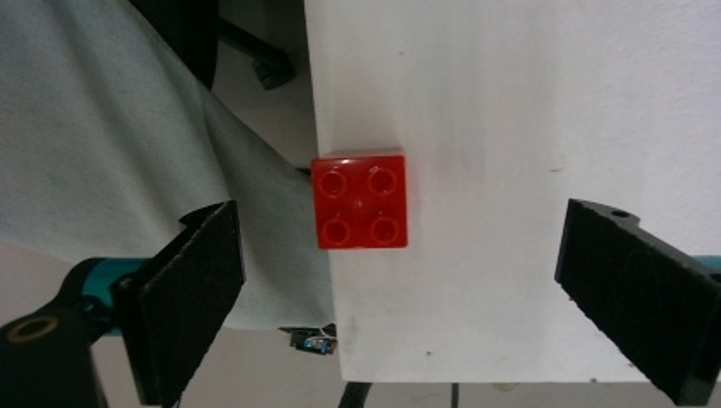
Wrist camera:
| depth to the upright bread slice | upright bread slice not found |
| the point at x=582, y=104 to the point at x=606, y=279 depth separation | 6.7 cm |
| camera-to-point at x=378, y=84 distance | 15.1 cm |
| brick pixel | x=359, y=199 |
